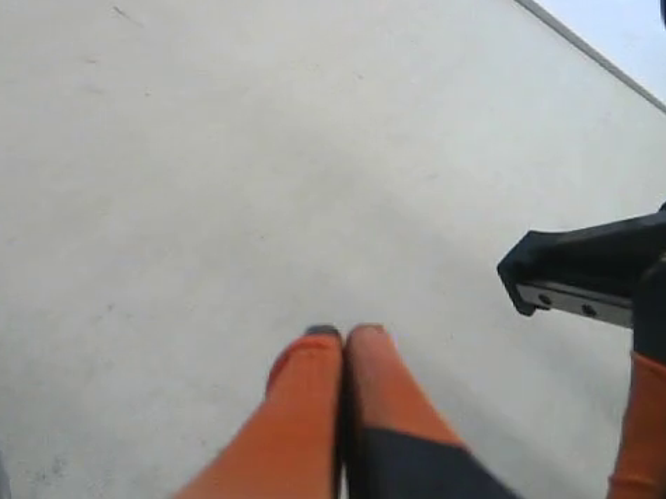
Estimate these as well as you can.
What is the depth value of the point at 590,372? (Unit: cm) Answer: 43.0 cm
Given the point at 337,288 and the point at 135,435, return the one closer to the camera. Answer: the point at 135,435
Now find how far the point at 135,435 is from the point at 578,161. (Unit: cm) Answer: 43.1 cm
